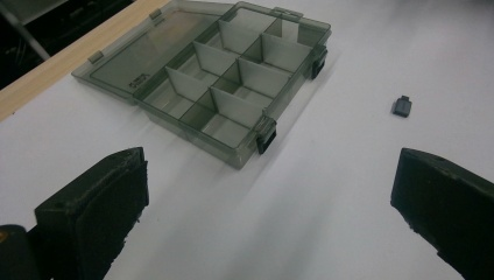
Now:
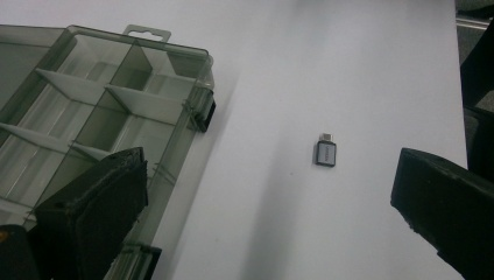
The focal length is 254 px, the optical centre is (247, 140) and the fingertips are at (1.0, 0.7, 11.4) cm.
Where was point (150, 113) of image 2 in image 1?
[279, 60]
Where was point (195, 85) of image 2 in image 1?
[317, 44]
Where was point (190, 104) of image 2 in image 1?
[313, 53]
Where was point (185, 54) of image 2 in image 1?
[312, 27]
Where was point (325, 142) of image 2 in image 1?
[404, 99]
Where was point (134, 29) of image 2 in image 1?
[279, 10]
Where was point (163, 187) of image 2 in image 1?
[280, 104]
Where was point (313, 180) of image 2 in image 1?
[389, 122]
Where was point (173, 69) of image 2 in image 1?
[296, 39]
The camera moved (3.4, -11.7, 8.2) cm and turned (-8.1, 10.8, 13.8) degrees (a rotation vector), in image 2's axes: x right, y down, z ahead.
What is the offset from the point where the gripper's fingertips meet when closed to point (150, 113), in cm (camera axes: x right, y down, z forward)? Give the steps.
In image 1: (279, 60)
Lens distortion: small
Without the rotation = (279, 60) rotated by (8.1, -10.8, -13.8) degrees = (206, 19)
Parallax in y = 19 - 113 = -94 px
Pixels from centre = 19 - 140 = -121 px
Depth = (focal length * move down - pixels from centre * move ahead) / parallax = (254 * (-11.7) - (-121) * 8.2) / (-94) = (-2971.8 - (-992.2)) / (-94) = -1979.6 / (-94) = 21.1 cm
Right of the camera = (x - centre x) * depth / focal length = (150 - 247) * 21.1 / 254 = -8.1 cm
Down from the camera = (y - centre y) * depth / focal length = (113 - 140) * 21.1 / 254 = -2.2 cm
From the fingertips = (right, down, depth) - fingertips = (-8.1, -2.2, 21.1) - (1.0, 0.7, 11.4) = (-9.1, -2.9, 9.7) cm
Would the fingertips close on that exact spot? no
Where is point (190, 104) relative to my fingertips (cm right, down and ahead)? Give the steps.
In image 1: (313, 53)
Lens distortion: small
Without the rotation = (313, 53) rotated by (8.1, -10.8, -13.8) degrees = (239, 5)
Parallax in y = 5 - 104 = -99 px
Pixels from centre = 5 - 140 = -135 px
Depth = (focal length * move down - pixels from centre * move ahead) / parallax = (254 * (-11.7) - (-135) * 8.2) / (-99) = (-2971.8 - (-1107)) / (-99) = -1864.8 / (-99) = 18.8 cm
Right of the camera = (x - centre x) * depth / focal length = (190 - 247) * 18.8 / 254 = -4.2 cm
Down from the camera = (y - centre y) * depth / focal length = (104 - 140) * 18.8 / 254 = -2.7 cm
From the fingertips = (right, down, depth) - fingertips = (-4.2, -2.7, 18.8) - (1.0, 0.7, 11.4) = (-5.2, -3.4, 7.4) cm
Would the fingertips close on that exact spot? no
